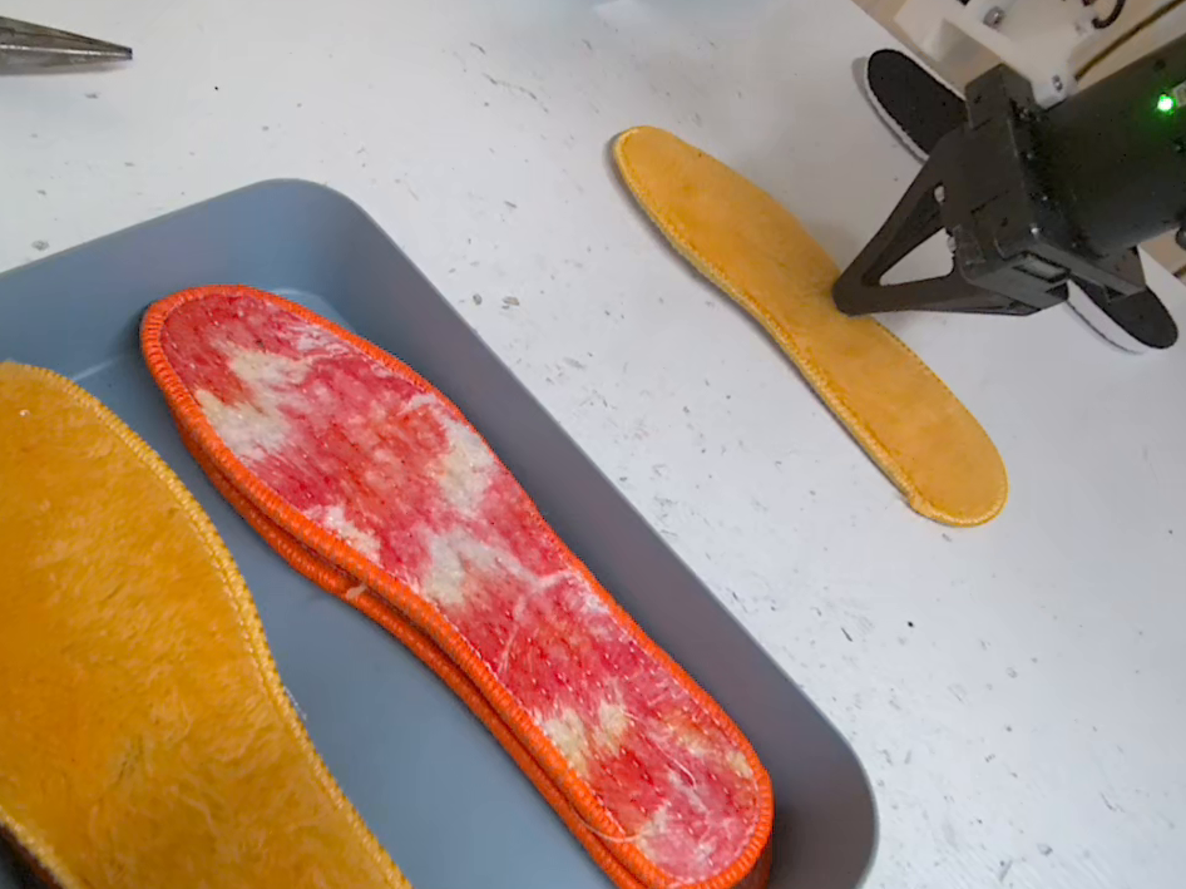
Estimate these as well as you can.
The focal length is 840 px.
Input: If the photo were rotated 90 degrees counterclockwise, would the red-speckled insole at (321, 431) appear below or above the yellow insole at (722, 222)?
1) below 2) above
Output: 1)
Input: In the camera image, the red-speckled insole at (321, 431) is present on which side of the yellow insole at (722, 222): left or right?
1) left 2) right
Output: 1)
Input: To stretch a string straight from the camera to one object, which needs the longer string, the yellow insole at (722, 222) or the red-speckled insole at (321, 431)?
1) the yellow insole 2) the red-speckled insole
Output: 1)
